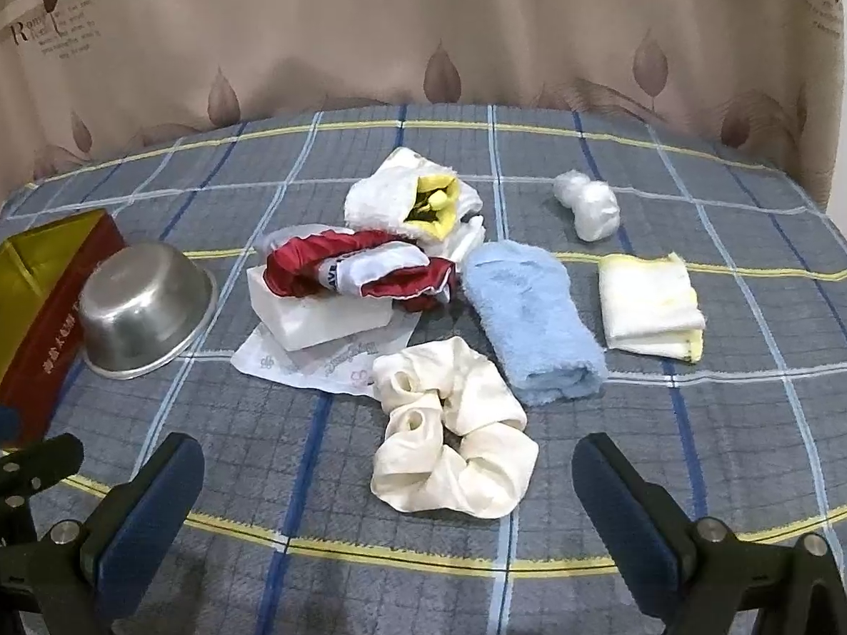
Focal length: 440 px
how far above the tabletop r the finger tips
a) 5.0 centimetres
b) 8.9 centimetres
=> b
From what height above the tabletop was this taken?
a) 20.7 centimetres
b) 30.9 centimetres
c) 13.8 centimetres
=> a
